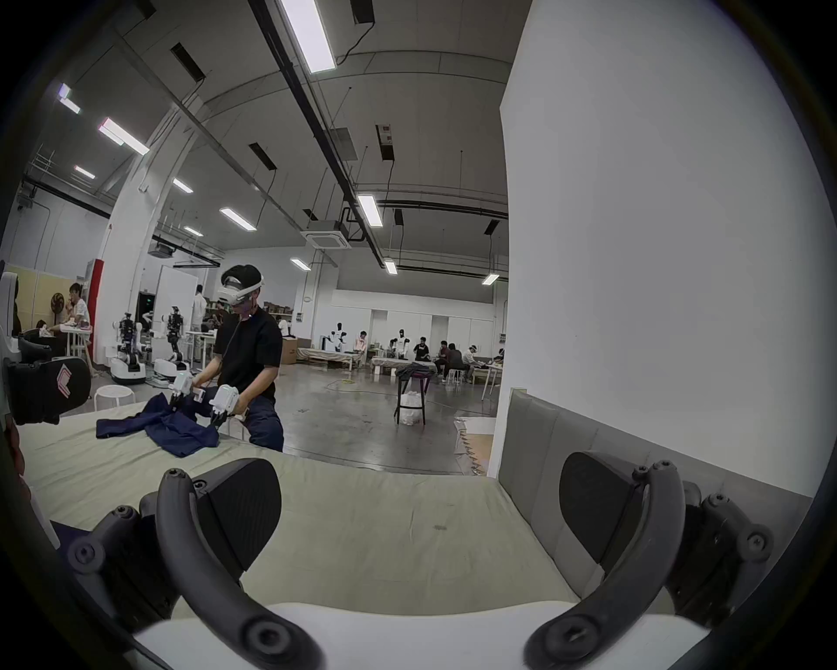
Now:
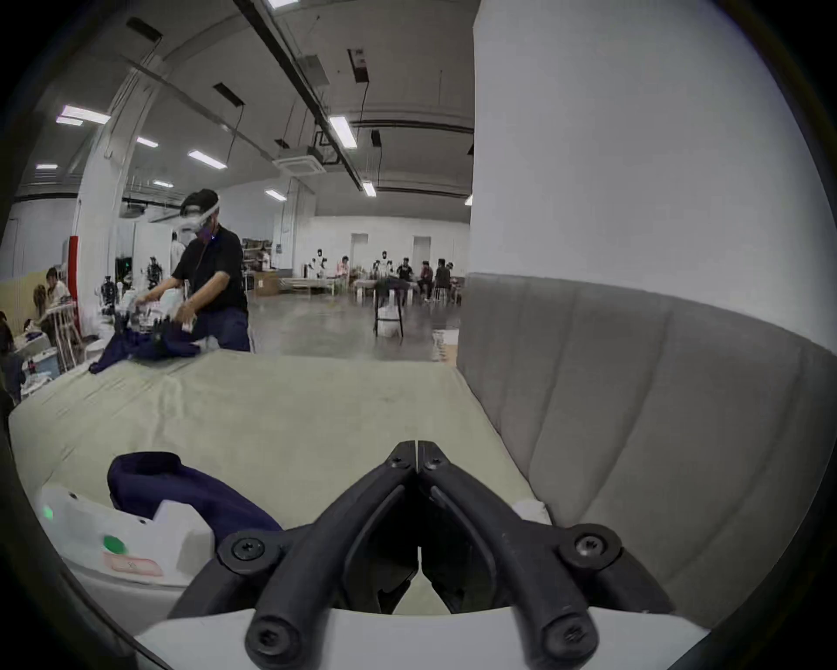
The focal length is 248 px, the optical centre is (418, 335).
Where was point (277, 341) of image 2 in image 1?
[297, 422]
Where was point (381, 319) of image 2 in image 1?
[403, 407]
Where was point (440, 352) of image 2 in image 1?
[464, 443]
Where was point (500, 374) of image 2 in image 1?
[558, 512]
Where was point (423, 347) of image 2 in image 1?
[446, 437]
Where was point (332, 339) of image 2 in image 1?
[352, 422]
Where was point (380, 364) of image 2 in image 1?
[423, 480]
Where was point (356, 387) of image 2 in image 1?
[405, 512]
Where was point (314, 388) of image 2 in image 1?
[363, 513]
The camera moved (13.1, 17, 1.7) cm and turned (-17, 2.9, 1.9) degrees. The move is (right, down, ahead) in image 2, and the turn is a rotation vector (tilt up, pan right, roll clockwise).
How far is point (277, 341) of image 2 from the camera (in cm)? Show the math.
Same point in image 1: (297, 422)
Lens distortion: too large to triangulate
Depth ~ 270.1 cm
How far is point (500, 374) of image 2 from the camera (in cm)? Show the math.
Same point in image 1: (558, 512)
Lens distortion: too large to triangulate
Depth ~ 50.5 cm
